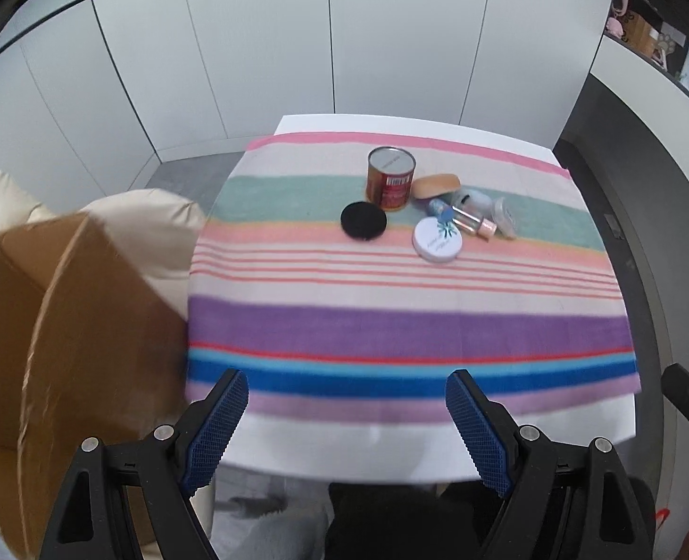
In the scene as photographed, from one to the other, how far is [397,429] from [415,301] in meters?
0.128

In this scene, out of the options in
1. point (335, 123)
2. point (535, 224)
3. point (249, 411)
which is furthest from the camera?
point (335, 123)

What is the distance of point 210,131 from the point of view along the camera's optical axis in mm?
1040

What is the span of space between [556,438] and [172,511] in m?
0.333

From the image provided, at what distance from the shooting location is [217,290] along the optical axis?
29.2 centimetres

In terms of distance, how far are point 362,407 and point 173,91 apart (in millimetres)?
1281

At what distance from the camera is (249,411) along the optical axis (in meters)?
0.238

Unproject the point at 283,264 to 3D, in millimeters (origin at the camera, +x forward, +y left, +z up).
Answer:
(313, 67, 17)

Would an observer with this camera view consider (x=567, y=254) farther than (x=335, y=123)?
No

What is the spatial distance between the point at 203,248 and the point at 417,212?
0.262m

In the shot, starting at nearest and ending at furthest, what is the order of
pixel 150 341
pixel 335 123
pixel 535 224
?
pixel 150 341 → pixel 535 224 → pixel 335 123

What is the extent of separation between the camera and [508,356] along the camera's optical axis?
0.258m

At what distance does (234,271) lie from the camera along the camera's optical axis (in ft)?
1.016

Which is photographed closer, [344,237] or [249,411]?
[249,411]

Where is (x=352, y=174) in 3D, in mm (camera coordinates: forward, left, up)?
(382, -11, 146)

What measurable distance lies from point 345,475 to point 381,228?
0.258 metres

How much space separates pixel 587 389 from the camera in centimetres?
23.1

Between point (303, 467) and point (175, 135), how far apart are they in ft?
4.532

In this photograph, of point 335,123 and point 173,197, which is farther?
point 335,123

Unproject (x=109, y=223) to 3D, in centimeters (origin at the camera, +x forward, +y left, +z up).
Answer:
(29.0, 31.4, 8.1)

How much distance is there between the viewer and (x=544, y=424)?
8.64 inches

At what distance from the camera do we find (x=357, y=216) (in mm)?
333

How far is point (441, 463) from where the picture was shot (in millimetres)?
212
